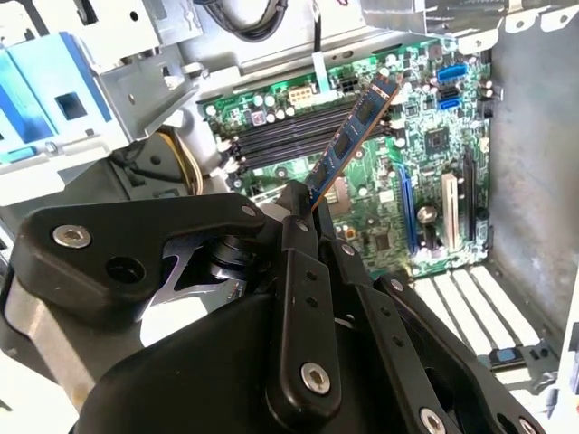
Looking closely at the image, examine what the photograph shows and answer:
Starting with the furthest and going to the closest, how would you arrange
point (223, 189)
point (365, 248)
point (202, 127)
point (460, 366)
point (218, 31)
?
1. point (365, 248)
2. point (223, 189)
3. point (202, 127)
4. point (218, 31)
5. point (460, 366)

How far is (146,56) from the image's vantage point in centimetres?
22.6

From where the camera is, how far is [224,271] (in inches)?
4.27

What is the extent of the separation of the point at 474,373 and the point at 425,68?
0.28 metres

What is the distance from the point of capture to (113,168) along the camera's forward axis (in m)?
0.35

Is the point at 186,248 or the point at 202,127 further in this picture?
the point at 202,127

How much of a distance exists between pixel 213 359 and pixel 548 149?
0.29m

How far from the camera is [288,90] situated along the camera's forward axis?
0.30 metres

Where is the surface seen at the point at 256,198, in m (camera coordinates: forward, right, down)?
(0.339, -0.030, -0.017)

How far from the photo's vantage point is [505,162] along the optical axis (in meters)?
0.32

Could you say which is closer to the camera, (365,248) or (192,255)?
(192,255)

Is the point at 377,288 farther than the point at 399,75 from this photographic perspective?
No

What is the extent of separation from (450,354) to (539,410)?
0.26 metres

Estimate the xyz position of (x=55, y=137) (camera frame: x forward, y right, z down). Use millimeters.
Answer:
(174, -114, -39)

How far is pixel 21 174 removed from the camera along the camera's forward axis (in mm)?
182

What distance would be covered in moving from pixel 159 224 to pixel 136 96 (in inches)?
5.57

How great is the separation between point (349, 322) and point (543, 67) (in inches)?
9.94

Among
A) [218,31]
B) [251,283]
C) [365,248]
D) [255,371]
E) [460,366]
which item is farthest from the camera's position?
[365,248]

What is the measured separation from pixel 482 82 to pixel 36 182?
13.07 inches

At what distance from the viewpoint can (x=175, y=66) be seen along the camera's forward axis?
0.902 ft

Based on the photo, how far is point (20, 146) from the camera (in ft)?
0.55

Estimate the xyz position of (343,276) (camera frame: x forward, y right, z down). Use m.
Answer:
(0.107, 0.016, 0.018)

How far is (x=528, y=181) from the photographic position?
29.1 cm
